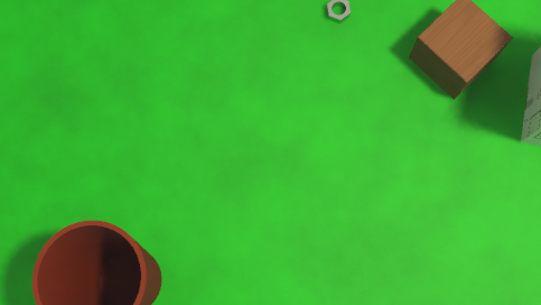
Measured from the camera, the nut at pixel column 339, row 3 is 543 mm away.
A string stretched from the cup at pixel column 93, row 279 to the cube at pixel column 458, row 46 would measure 293 mm.
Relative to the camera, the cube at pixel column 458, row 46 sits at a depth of 490 mm.
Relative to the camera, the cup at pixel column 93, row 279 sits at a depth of 503 mm.
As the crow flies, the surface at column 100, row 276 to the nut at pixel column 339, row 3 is 261 mm.
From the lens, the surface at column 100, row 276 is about 514 mm away.
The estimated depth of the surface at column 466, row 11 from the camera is 494 mm.
